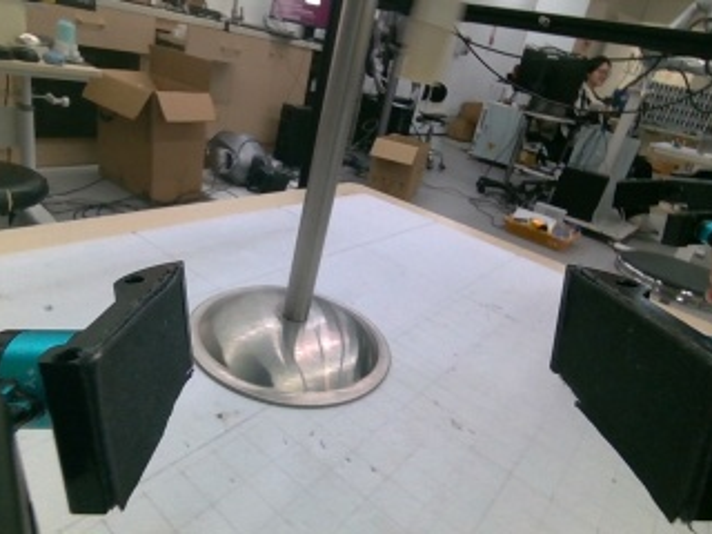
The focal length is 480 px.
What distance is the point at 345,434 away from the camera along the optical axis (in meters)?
0.274

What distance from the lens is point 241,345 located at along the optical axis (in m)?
0.316

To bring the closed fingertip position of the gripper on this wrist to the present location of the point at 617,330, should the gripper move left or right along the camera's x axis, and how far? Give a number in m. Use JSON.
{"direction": "right", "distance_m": 0.040}

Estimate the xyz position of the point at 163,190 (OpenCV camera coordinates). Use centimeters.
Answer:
(-84.6, -33.7, 205.9)

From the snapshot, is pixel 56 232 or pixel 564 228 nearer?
pixel 56 232

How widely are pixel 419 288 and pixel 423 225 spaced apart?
0.208 m

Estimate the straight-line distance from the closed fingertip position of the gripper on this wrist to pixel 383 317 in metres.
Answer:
0.301

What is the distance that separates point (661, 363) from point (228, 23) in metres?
2.963

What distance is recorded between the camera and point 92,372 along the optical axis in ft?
0.198

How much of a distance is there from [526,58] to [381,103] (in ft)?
3.452

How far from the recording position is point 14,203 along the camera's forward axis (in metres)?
0.943

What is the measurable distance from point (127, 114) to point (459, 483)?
6.747 ft

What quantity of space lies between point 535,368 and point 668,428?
1.111ft

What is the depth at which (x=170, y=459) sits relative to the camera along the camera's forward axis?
228 mm

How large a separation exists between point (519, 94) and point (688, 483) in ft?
13.908

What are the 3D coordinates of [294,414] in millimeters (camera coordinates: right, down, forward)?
(-36, 86, 278)

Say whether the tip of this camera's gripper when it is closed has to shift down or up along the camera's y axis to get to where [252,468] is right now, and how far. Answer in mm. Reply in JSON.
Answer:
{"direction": "down", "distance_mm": 94}

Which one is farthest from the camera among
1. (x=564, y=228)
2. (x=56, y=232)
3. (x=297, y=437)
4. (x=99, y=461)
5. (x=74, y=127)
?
(x=564, y=228)

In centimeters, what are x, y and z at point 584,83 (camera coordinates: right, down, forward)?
(155.4, -125.8, 338.6)

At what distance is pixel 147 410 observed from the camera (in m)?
0.075

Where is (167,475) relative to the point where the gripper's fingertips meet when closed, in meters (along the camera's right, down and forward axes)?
(-0.091, 0.092, 0.108)

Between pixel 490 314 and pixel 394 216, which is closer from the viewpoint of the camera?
pixel 490 314

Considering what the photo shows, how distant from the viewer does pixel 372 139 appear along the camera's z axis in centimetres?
353.5

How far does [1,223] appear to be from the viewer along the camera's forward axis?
0.996m

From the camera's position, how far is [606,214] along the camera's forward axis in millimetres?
3461

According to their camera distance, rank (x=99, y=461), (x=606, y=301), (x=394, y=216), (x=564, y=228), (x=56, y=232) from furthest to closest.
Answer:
(x=564, y=228) → (x=394, y=216) → (x=56, y=232) → (x=606, y=301) → (x=99, y=461)

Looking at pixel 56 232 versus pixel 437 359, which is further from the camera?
pixel 56 232
